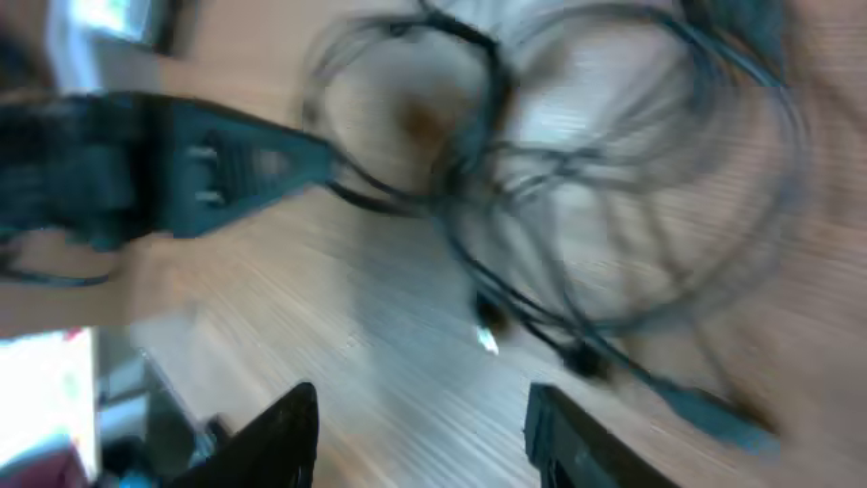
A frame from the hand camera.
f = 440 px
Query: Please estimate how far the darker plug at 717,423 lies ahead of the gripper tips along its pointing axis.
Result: Approx. 2.1in
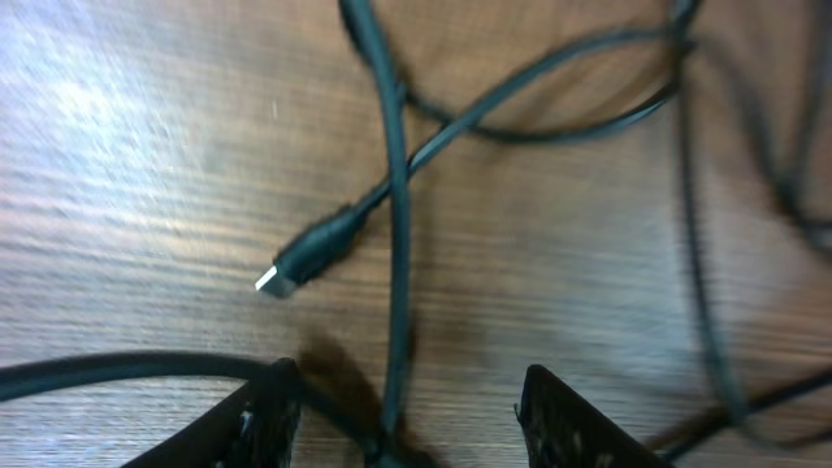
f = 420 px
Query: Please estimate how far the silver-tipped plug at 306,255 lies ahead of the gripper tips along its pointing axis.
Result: Approx. 0.6in
